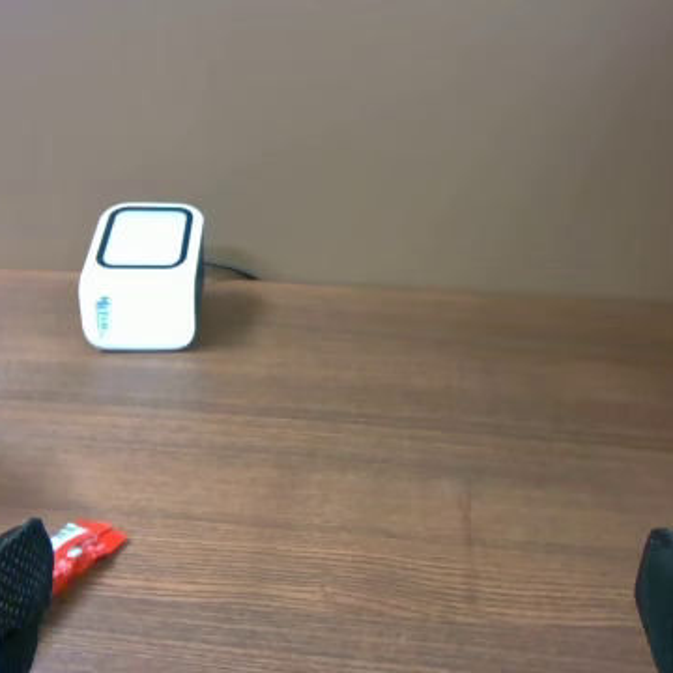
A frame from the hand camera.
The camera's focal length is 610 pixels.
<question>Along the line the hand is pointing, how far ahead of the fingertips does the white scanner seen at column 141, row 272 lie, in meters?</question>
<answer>0.381</answer>
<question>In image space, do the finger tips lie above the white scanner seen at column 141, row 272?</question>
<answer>no</answer>
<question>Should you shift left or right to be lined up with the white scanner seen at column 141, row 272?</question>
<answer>left</answer>
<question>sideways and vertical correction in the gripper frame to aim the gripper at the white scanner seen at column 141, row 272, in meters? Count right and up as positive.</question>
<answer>[-0.163, -0.082]</answer>
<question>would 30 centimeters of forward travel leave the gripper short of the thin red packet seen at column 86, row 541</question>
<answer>no</answer>
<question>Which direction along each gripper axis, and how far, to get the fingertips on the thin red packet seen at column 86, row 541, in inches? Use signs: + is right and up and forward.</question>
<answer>[-5.2, -5.9, 6.3]</answer>
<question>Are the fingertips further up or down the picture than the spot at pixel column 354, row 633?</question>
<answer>up</answer>
